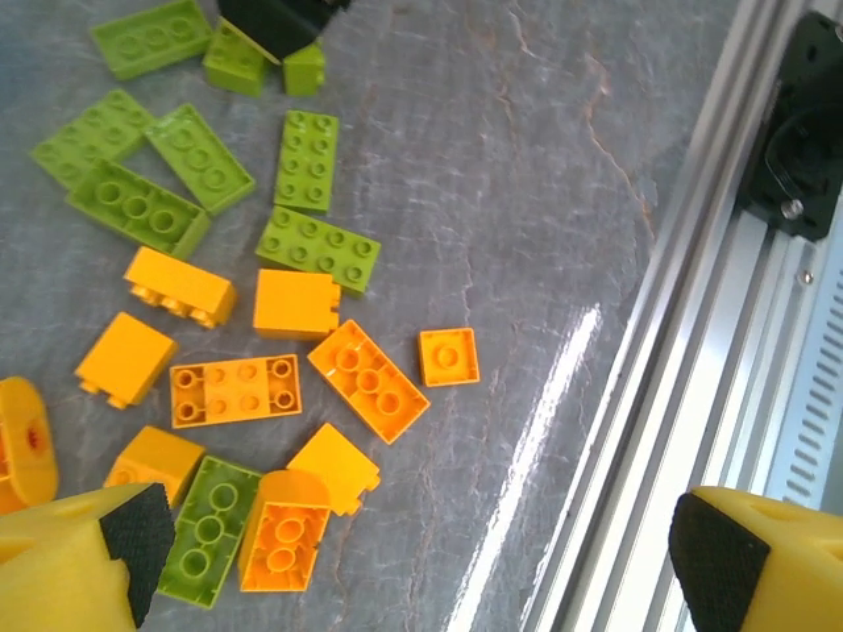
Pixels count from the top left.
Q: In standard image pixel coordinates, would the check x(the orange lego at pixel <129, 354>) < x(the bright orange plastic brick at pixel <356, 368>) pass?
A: yes
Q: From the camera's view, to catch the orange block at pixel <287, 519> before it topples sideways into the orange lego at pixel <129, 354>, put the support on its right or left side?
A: left
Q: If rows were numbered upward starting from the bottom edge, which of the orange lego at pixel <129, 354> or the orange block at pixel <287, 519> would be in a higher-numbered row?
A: the orange lego
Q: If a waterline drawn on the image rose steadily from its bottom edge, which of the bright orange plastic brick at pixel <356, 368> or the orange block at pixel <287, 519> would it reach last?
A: the bright orange plastic brick
